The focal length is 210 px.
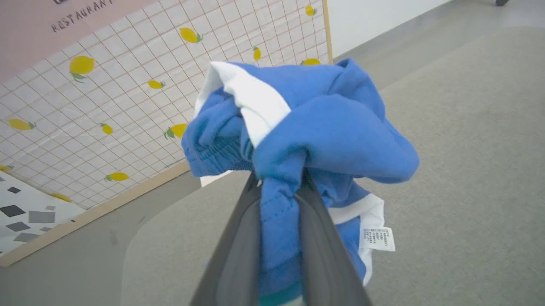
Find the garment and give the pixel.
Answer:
(332,128)

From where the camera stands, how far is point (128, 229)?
2.820 ft

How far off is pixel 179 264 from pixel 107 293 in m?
0.68

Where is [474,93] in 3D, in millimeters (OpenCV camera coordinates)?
(376, -95, 367)

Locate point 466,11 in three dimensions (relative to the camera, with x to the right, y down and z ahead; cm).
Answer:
(112.2, -76.5, 111.8)

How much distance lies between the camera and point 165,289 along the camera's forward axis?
0.31 m

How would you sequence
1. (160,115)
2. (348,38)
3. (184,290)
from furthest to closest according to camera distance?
(348,38)
(160,115)
(184,290)

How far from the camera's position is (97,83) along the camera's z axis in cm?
61.1

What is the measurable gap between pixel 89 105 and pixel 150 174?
1.209 feet

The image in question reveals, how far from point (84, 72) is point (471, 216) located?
2.992 feet

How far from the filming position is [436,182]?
286mm

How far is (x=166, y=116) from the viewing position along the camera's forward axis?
763 millimetres

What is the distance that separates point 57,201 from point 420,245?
1.19 metres

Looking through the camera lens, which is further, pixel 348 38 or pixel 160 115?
pixel 348 38

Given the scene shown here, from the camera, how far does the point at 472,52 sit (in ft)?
1.47

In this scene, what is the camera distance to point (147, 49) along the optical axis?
1.997 ft

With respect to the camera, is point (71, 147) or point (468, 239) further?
point (71, 147)

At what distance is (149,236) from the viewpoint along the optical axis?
0.39 metres
